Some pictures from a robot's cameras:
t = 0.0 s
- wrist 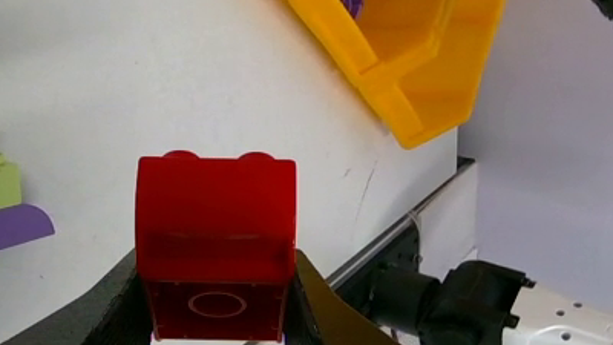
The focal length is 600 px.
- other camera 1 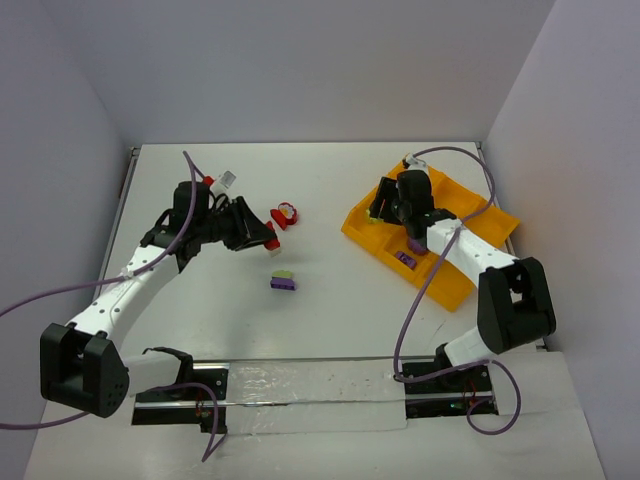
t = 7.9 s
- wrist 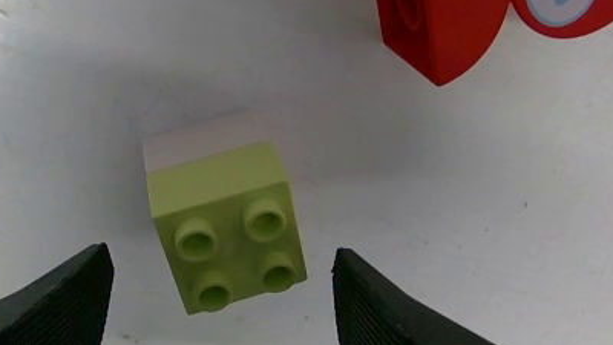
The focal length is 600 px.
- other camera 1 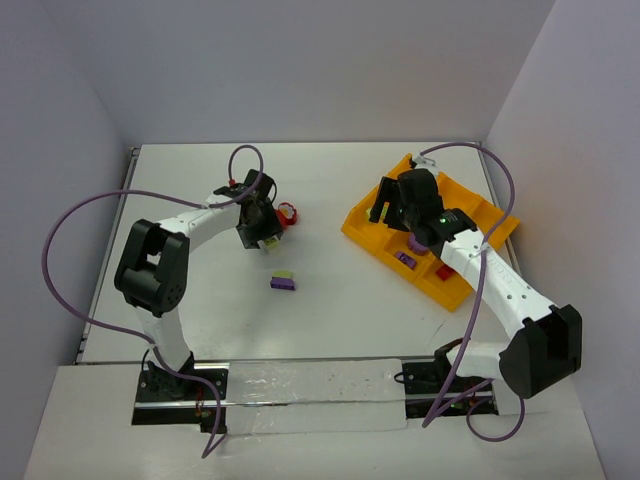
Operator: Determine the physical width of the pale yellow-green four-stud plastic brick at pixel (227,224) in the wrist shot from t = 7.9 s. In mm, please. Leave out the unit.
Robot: 30
